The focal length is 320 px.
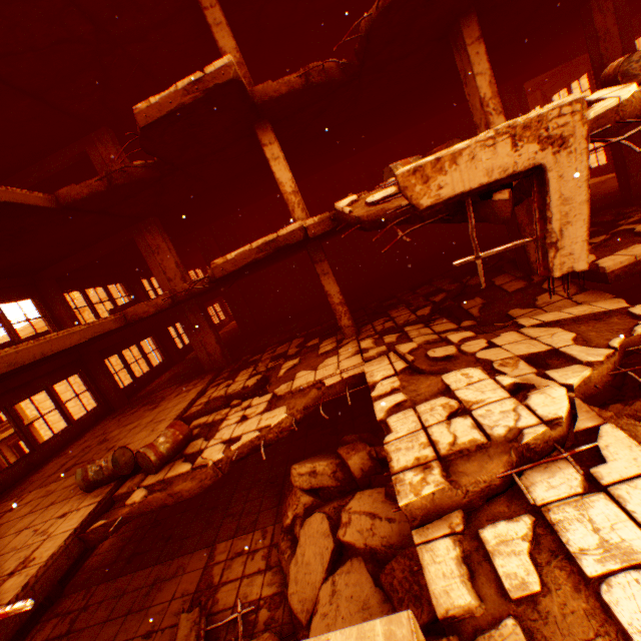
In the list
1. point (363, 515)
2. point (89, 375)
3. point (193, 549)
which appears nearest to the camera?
point (363, 515)

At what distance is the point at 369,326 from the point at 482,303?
294 cm

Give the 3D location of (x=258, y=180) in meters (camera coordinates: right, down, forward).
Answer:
(-2.30, -5.22, 11.98)

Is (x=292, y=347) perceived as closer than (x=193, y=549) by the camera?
No

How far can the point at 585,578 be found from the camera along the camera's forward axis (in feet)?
7.66

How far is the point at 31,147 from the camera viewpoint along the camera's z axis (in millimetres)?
9672

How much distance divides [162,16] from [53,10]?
220 centimetres

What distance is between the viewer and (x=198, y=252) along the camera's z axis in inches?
882

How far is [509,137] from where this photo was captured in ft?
9.72

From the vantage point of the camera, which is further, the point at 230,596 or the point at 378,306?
the point at 378,306

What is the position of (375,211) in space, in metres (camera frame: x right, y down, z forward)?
(0.80, -1.60, 4.71)

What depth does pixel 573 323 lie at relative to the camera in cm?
579

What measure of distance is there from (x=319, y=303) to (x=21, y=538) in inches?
497

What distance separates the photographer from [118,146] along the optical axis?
34.4 ft

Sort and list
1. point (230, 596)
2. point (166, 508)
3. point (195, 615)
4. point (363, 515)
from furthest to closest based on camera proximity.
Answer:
point (166, 508)
point (230, 596)
point (195, 615)
point (363, 515)

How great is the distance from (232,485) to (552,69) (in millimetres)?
20589

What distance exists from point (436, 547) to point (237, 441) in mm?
4088

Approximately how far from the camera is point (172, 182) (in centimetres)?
884

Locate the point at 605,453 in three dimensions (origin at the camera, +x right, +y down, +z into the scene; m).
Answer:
(2.62, 1.22, 2.95)

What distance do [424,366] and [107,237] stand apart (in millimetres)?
11034

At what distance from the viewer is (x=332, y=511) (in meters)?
6.05

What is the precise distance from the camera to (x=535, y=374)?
4.33 m

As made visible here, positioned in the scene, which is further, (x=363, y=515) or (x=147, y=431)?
(x=147, y=431)
